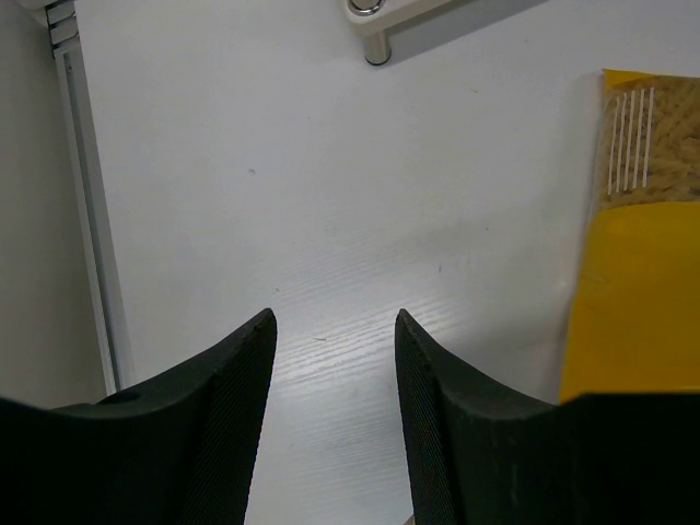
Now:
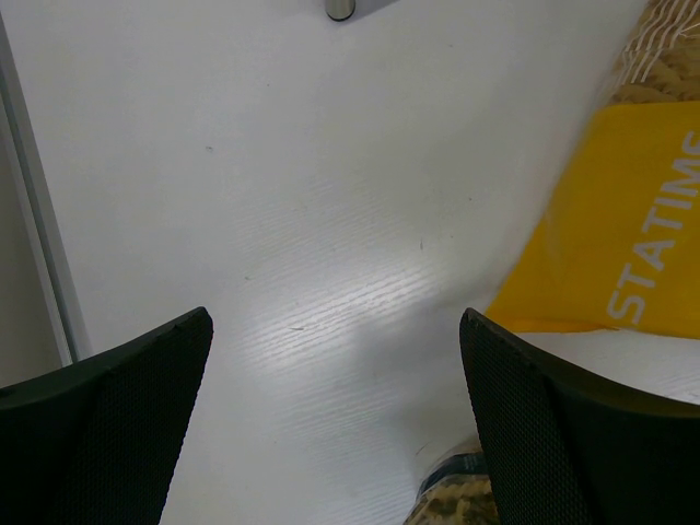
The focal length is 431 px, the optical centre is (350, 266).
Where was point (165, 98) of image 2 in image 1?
[216, 125]
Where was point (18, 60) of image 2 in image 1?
[90, 87]
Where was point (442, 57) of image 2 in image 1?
[467, 101]
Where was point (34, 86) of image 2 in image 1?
[102, 109]
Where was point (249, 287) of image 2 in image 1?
[279, 297]
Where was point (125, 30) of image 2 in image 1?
[185, 64]
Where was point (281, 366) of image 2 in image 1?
[303, 373]
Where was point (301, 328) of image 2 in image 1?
[324, 339]
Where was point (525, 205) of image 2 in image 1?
[538, 237]
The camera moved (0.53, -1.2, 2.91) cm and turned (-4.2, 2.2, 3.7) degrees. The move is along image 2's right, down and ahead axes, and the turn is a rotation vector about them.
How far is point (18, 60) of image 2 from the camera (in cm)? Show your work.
In image 1: (90, 87)
Lens distortion: small
With the camera's turn undone = (90, 87) rotated by (4.2, -2.2, -3.7) degrees = (45, 63)
Parallax in x = 45 - 18 = 27 px
Pixels from centre = 45 - 350 = -305 px
Depth = (focal length * move right - pixels from centre * move ahead) / parallax = (431 * 0.53 - (-305) * 2.91) / 27 = (228.43 - (-887.55)) / 27 = 1115.98 / 27 = 41.3 cm
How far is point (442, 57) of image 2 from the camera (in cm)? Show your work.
In image 1: (467, 101)
Lens distortion: small
With the camera's turn undone = (467, 101) rotated by (4.2, -2.2, -3.7) degrees = (441, 58)
Parallax in x = 441 - 442 = -1 px, too small to triangulate
Estimated depth ~ 34.0 cm
